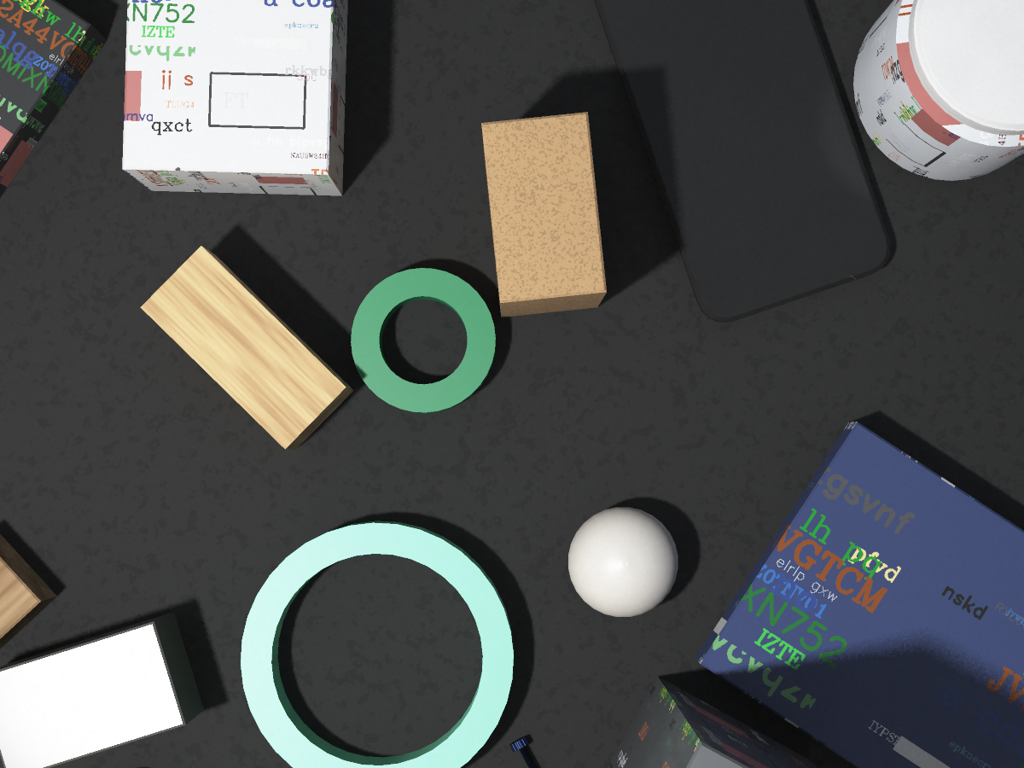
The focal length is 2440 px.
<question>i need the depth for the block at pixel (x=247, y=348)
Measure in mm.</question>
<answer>860 mm</answer>
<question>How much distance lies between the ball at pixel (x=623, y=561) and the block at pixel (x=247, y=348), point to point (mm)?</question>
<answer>153 mm</answer>
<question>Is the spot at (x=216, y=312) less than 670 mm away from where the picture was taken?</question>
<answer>Nope</answer>
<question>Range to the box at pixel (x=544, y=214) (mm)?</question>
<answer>816 mm</answer>
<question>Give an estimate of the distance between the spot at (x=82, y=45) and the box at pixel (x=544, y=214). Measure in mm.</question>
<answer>188 mm</answer>
